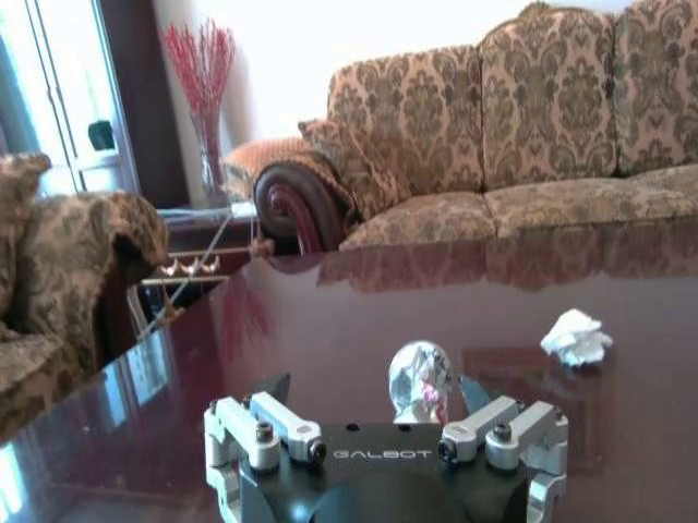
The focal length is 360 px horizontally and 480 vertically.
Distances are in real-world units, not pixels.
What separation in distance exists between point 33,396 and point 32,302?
0.269 m

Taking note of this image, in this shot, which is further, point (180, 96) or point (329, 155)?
point (180, 96)

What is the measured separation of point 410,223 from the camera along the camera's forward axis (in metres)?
1.250

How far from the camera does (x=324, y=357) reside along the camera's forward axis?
1.450ft

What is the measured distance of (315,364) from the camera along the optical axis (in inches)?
17.08

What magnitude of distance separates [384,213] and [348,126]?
33.0cm

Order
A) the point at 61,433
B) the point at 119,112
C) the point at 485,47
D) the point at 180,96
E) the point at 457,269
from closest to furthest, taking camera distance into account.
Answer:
the point at 61,433 → the point at 457,269 → the point at 485,47 → the point at 119,112 → the point at 180,96

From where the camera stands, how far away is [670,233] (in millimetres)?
669

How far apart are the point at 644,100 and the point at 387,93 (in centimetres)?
106.4

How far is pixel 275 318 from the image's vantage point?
57.1cm

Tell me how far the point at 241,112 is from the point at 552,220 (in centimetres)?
190.6

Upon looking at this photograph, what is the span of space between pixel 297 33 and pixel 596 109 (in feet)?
5.192

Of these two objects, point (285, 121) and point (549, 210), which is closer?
point (549, 210)

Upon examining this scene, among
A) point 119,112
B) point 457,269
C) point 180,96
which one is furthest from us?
point 180,96

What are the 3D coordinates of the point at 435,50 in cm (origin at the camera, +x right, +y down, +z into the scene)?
(39.6, -77.5, 169.7)

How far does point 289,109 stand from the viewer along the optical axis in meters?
2.200

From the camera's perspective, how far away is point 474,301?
0.534 meters

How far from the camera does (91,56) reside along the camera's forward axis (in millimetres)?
2005

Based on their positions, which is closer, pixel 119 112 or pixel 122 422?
pixel 122 422

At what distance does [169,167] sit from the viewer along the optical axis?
2361mm

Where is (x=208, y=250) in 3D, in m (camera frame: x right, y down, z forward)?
(-0.593, -0.051, 1.462)

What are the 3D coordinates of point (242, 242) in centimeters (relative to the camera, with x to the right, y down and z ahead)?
(-47.4, -7.8, 153.0)

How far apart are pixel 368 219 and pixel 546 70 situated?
0.961 metres
